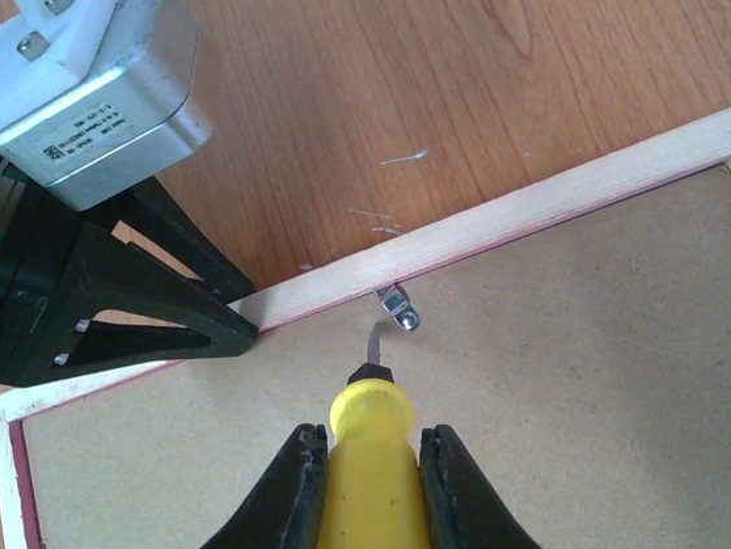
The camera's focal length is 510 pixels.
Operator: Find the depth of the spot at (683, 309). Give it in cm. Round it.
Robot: about 17 cm
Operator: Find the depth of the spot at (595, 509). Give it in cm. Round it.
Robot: about 17 cm
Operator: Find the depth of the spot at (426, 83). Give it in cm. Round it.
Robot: about 20 cm
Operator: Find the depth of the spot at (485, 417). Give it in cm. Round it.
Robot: about 18 cm
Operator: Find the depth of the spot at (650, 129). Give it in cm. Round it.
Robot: about 18 cm
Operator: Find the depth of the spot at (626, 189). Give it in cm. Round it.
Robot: about 16 cm
